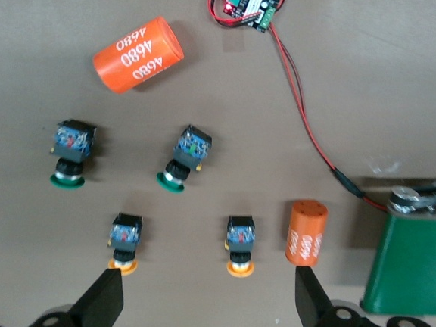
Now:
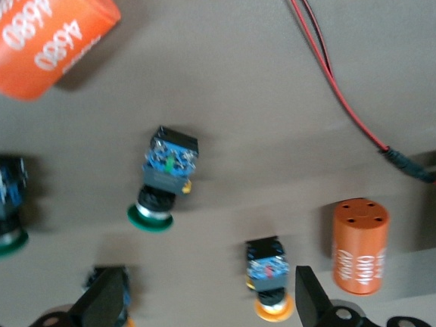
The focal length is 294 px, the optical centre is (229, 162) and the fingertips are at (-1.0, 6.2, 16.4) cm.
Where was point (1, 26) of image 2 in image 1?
[122, 53]
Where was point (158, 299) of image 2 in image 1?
[158, 247]
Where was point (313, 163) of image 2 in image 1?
[285, 169]
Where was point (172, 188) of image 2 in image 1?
[190, 165]
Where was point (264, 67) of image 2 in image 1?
[263, 101]
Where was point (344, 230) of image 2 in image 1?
[296, 216]
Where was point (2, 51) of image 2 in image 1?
[117, 65]
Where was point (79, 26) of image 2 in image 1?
[162, 60]
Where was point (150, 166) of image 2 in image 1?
[179, 147]
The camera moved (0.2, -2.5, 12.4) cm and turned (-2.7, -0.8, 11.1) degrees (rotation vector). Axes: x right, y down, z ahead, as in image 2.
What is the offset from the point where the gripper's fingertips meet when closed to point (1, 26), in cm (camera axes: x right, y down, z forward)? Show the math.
Match in image 1: (122, 53)
Lens distortion: small
Without the rotation = (122, 53) rotated by (2.7, 0.8, -11.1) degrees = (104, 60)
Shift in x = 104 - 1 = 103 px
Pixels from centre = 104 - 229 = -125 px
Depth = (focal length * move right - pixels from centre * move ahead) / shift = (294 * 0.2 - (-125) * 12.4) / 103 = (58.8 - (-1550)) / 103 = 1608.8 / 103 = 15.6 cm
Right of the camera = (x - centre x) * depth / focal length = (1 - 229) * 15.6 / 294 = -12.1 cm
Down from the camera = (y - centre y) * depth / focal length = (26 - 162) * 15.6 / 294 = -7.2 cm
From the fingertips = (right, down, depth) - fingertips = (-12.1, -7.2, 15.6) - (-1.0, 6.2, 16.4) = (-11.1, -13.4, -0.8) cm
Would the fingertips close on that exact spot? no
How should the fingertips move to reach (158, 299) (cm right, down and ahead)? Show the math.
Match in image 1: (158, 247)
Lens distortion: small
Without the rotation = (158, 247) rotated by (2.7, 0.8, -11.1) degrees = (179, 243)
Shift in y = 243 - 299 = -56 px
Pixels from centre = 243 - 162 = 81 px
Depth = (focal length * move down - pixels from centre * move ahead) / shift = (294 * (-2.5) - 81 * 12.4) / (-56) = (-735 - 1004.4) / (-56) = -1739.4 / (-56) = 31.1 cm
Right of the camera = (x - centre x) * depth / focal length = (158 - 229) * 31.1 / 294 = -7.5 cm
Down from the camera = (y - centre y) * depth / focal length = (299 - 162) * 31.1 / 294 = 14.5 cm
From the fingertips = (right, down, depth) - fingertips = (-7.5, 14.5, 31.1) - (-1.0, 6.2, 16.4) = (-6.5, 8.3, 14.7) cm
Would the fingertips close on that exact spot? no
